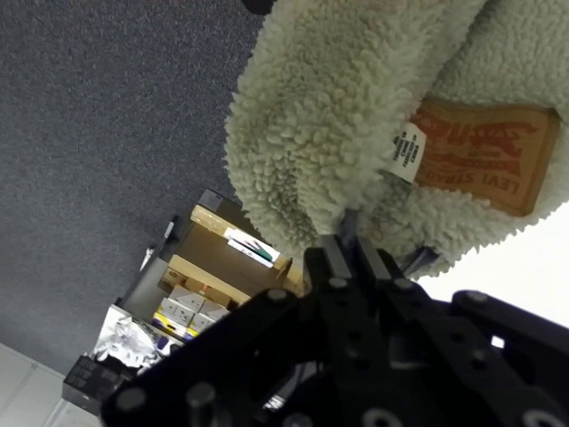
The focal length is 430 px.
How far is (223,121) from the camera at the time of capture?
203.8 cm

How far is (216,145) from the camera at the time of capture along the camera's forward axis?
7.064 feet

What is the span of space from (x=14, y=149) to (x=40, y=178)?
0.810 feet

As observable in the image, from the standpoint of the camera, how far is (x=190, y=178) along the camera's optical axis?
7.804ft

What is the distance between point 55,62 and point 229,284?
1.441 m

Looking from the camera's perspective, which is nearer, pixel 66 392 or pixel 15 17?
pixel 15 17

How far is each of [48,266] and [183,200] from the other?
2.029m

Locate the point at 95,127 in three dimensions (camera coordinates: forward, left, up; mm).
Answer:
(2332, 1056, 480)

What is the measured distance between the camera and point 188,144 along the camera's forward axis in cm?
221.1

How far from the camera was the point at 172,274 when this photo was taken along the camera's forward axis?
2.365 meters

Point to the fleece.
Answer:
(305, 132)

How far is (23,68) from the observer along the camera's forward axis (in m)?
2.186

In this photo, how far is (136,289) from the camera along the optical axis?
8.025 ft

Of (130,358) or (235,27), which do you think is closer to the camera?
(235,27)

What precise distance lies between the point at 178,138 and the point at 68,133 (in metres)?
0.750

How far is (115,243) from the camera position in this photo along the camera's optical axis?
3118mm

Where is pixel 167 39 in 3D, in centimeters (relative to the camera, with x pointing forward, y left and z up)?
(181.9, 50.6, 75.4)

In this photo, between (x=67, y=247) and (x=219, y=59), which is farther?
(x=67, y=247)
